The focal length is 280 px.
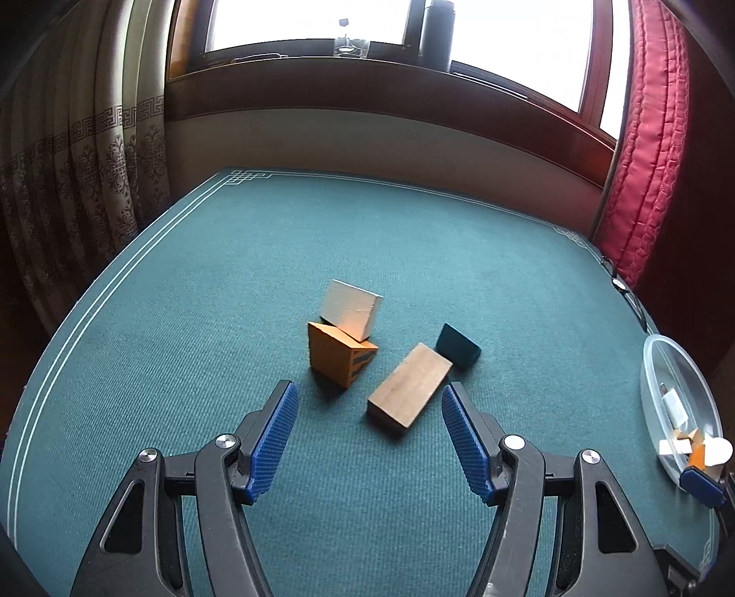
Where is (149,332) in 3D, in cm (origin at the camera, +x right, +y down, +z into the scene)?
(-16.9, 1.7, 17.2)

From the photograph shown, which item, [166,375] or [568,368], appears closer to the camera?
[166,375]

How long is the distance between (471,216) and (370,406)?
366 mm

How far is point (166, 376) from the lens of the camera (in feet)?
0.496

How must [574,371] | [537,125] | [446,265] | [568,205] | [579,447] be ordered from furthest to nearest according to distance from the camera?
[568,205], [537,125], [446,265], [574,371], [579,447]

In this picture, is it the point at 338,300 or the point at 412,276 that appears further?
the point at 412,276

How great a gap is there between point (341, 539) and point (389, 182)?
50.5 cm

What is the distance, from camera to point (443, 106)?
41.7 cm

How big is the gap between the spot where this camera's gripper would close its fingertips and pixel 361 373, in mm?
51

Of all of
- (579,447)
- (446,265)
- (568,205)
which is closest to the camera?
(579,447)

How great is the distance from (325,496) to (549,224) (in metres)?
0.606

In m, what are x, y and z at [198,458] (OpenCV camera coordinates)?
(-0.049, 0.042, 0.063)

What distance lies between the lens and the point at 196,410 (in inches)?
5.53

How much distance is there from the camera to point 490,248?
0.339m

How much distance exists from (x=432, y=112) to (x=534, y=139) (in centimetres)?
22.5

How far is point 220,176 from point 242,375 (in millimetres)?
428

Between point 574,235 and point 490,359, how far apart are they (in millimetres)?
488

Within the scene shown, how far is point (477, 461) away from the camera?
0.073m

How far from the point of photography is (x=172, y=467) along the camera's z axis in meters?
0.061

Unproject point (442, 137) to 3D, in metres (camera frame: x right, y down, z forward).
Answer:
(0.143, -0.332, 0.455)

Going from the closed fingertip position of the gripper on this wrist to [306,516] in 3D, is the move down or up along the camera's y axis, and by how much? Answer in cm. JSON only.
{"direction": "down", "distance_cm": 6.8}

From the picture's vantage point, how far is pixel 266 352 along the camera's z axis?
7.12 inches

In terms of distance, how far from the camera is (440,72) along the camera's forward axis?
0.371m

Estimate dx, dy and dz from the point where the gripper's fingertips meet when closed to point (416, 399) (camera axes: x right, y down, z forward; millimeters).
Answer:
(29, 17, 27)

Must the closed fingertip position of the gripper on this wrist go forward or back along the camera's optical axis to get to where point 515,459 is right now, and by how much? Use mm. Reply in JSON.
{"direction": "back", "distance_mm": 65}

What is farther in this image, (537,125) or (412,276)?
(537,125)

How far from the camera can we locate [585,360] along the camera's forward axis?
21.4cm
